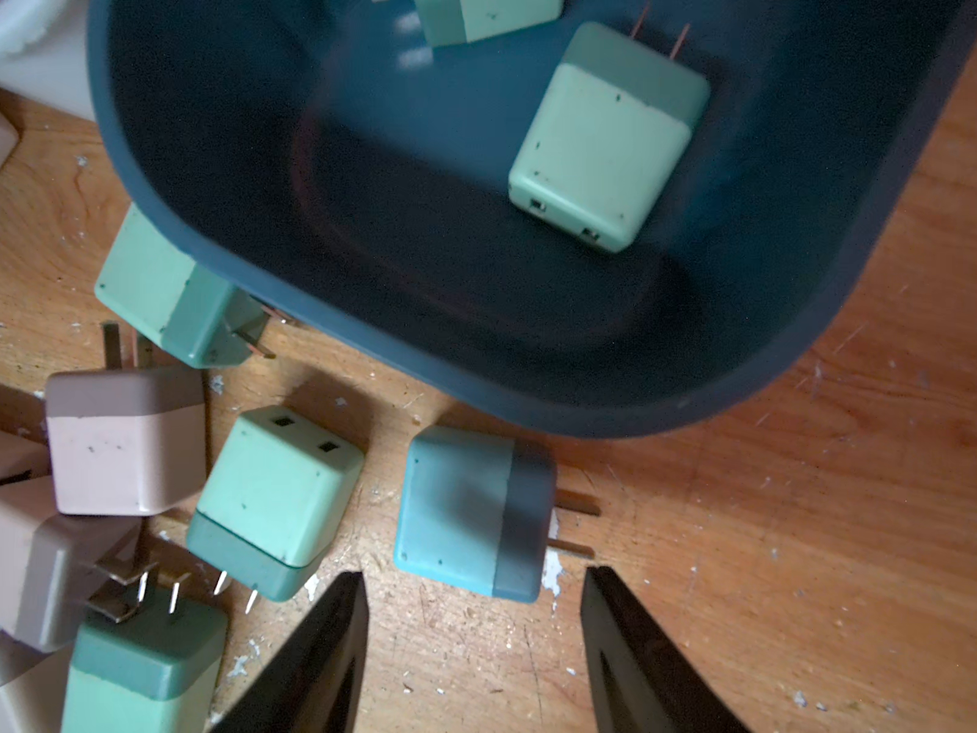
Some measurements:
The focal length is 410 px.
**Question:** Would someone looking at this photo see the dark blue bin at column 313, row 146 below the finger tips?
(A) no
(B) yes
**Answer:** A

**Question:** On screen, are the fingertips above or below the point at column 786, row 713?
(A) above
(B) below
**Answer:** A

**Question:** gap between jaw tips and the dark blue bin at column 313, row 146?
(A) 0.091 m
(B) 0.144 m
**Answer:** B

